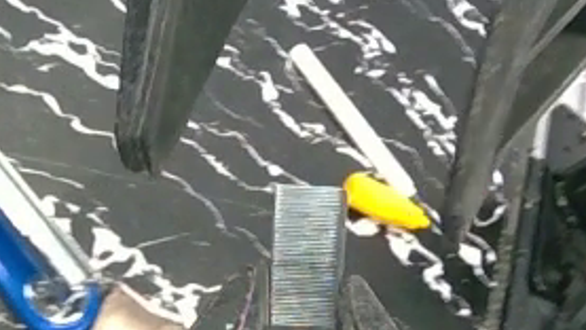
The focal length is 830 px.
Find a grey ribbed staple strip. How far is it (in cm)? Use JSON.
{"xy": [309, 212], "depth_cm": 15.0}
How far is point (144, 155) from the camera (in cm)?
17.5
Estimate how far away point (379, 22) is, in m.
0.624
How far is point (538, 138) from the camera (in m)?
0.673
